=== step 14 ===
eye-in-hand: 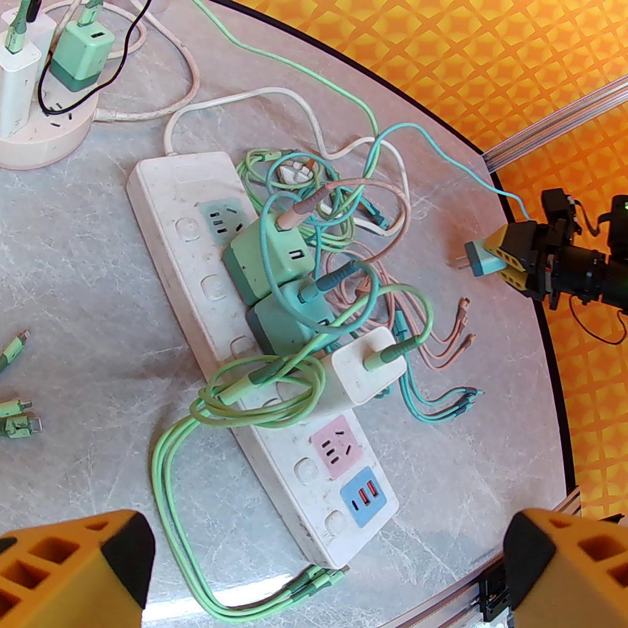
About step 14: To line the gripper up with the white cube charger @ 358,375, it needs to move 0.03 m right.
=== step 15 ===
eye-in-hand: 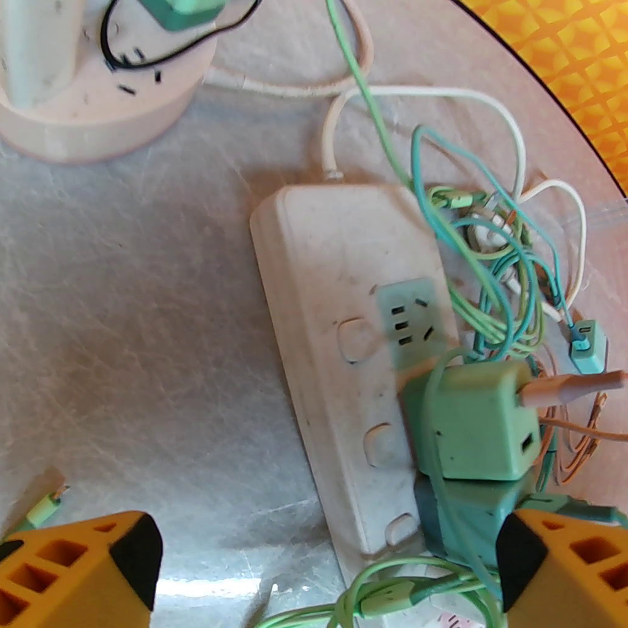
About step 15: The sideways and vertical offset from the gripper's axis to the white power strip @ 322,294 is 0.01 m right and 0.03 m up.
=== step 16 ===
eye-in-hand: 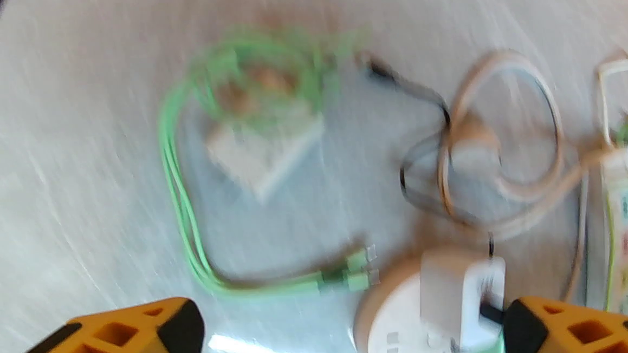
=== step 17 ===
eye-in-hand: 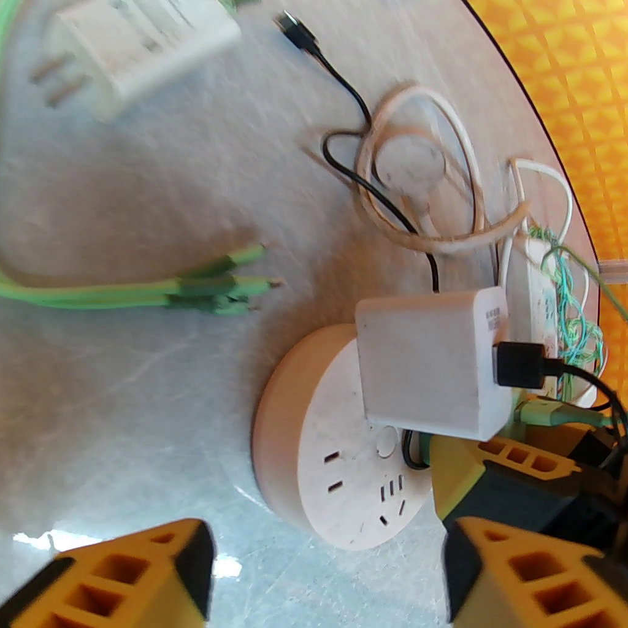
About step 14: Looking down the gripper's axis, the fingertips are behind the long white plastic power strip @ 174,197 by 0.20 m.
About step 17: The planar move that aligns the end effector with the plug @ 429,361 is 0.04 m right and 0.01 m up.
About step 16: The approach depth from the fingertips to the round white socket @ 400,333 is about 0.07 m.
